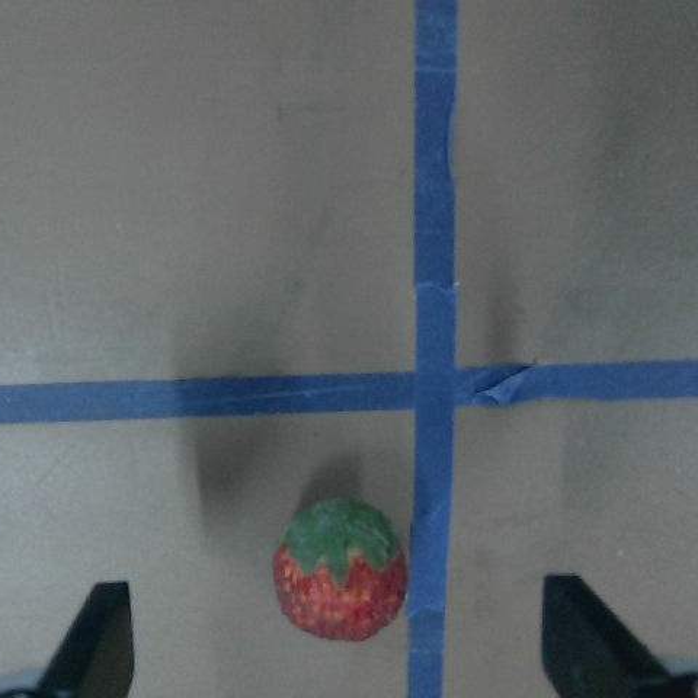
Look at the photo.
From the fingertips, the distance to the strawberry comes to 16 mm.
